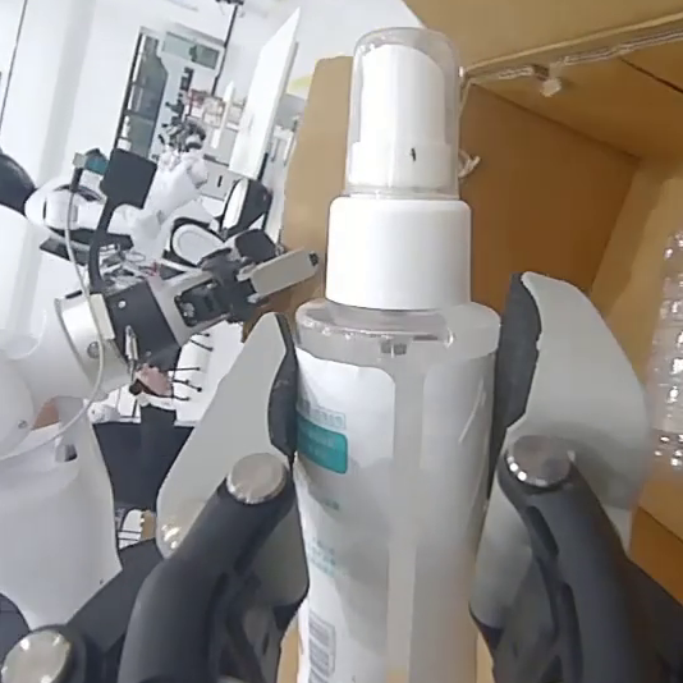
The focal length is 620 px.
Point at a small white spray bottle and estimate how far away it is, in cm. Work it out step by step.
Position in the image: (395, 354)
Endpoints: (299, 381), (491, 381)
Apparent size = 491 − 299 = 192 px
Real size ≈ 3.3 cm
Depth = focal length × real size / apparent size = 620 × 3.3 / 192 = 10.7 cm
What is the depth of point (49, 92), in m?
6.95
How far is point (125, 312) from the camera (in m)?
0.42
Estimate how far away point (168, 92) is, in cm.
710.2
